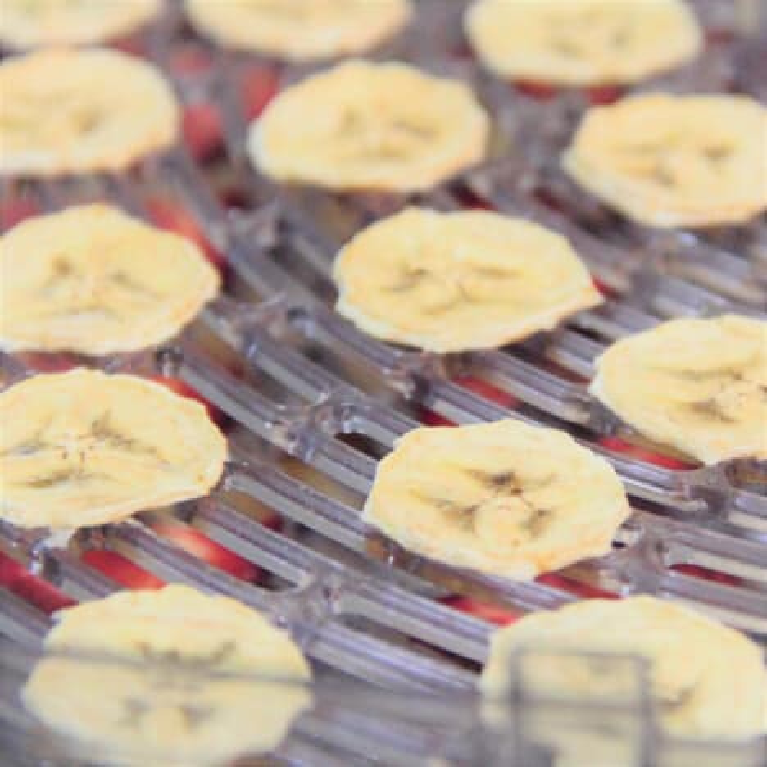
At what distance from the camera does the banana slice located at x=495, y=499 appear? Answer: The depth is 324 mm.
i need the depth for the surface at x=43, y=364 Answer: About 355 mm.
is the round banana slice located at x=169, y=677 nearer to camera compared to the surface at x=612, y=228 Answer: Yes
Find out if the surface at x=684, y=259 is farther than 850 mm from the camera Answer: No
